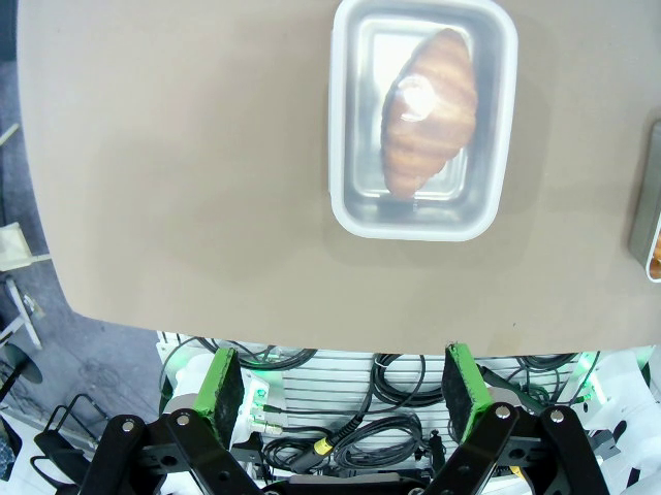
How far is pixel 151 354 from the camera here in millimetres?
1731

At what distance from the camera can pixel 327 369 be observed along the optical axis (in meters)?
0.633

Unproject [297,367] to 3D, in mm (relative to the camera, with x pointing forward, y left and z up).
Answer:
(637, 57, -202)

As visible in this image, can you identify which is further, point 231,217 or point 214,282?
point 214,282

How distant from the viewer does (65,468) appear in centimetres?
158.4

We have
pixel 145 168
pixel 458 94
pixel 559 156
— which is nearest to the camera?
pixel 458 94

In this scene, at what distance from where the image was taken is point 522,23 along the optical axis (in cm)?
25.3

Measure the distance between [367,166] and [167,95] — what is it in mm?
200

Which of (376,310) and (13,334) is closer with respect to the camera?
(376,310)

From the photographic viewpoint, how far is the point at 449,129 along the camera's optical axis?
26.1cm

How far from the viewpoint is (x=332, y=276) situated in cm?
38.8

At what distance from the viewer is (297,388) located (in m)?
0.667

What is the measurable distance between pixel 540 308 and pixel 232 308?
361 mm

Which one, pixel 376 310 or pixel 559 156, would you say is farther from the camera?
pixel 376 310

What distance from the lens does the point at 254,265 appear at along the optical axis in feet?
1.275

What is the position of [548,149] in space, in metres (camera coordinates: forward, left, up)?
(0.305, -0.208, 0.099)

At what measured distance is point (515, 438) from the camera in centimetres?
8.5

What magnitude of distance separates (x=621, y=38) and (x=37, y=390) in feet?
11.269

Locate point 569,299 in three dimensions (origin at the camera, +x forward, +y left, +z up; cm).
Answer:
(38.3, -28.6, -5.6)

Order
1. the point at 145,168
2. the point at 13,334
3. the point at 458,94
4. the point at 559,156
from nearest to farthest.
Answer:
the point at 458,94 → the point at 559,156 → the point at 145,168 → the point at 13,334

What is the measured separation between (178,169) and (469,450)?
347mm

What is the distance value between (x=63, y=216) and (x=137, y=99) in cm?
18.6

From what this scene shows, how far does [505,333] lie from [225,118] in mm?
388
